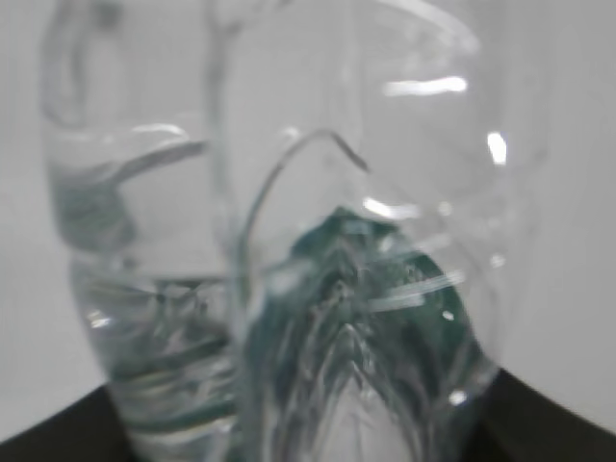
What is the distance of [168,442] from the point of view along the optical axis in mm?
77

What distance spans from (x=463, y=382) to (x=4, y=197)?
0.784ft

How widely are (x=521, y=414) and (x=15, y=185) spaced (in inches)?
9.99

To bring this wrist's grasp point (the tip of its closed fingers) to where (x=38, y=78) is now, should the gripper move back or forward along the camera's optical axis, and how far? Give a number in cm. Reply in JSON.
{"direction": "forward", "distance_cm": 13.1}

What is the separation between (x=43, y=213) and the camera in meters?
0.258

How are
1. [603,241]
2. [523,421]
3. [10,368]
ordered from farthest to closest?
1. [603,241]
2. [10,368]
3. [523,421]

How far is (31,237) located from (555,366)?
12.94 inches

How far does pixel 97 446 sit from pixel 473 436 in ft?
0.167

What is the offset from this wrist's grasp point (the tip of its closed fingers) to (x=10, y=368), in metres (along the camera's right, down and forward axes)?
(-0.151, 0.053, 0.120)

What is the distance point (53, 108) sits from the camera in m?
0.259

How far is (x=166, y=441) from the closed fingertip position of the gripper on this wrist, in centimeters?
5.2

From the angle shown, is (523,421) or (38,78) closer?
(523,421)

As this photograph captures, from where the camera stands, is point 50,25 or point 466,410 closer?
point 466,410

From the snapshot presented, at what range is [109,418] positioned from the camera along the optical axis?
0.068m

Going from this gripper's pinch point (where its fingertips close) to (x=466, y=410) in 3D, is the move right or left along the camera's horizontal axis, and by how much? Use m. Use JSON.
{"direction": "right", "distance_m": 0.025}

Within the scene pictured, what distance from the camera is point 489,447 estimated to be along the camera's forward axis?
2.46 inches

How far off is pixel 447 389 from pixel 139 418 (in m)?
0.050

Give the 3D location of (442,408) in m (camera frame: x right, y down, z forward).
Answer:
(0.023, 0.034, 0.084)

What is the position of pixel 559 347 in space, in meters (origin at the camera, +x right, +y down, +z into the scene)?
(0.163, 0.088, 0.312)

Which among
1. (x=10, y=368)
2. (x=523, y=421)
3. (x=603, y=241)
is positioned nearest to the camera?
(x=523, y=421)

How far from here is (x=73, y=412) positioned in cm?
7.0

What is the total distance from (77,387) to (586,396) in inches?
12.78

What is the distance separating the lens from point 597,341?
0.309 m

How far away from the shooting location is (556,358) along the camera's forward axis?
31.3cm

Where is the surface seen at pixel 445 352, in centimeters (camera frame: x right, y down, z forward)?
(2.6, 2.7, 9.0)

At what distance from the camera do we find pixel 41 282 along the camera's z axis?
0.261 meters
